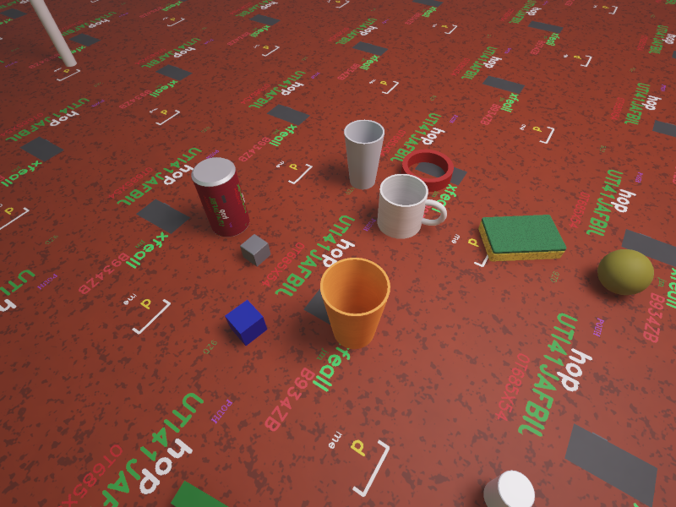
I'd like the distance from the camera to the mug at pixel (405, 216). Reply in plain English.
25 inches from the camera.
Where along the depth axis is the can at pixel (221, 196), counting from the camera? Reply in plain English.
Estimated at 24 inches.
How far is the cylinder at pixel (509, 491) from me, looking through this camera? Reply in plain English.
Roughly 16 inches.
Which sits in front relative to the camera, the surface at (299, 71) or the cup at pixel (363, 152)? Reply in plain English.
Pretty sure it's the cup at pixel (363, 152).
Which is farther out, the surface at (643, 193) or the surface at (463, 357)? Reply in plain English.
My answer is the surface at (643, 193).
